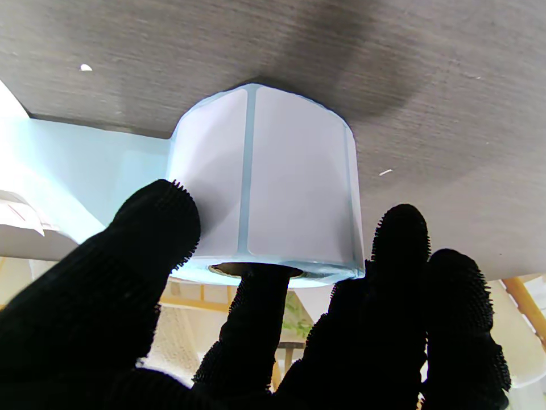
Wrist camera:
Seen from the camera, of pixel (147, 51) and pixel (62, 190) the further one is pixel (62, 190).
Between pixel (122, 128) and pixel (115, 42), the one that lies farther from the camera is pixel (122, 128).
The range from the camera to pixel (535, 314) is 440 millimetres.
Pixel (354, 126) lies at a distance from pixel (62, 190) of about 125 millimetres.
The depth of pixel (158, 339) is 429 millimetres.
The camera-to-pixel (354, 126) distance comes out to 128 millimetres.
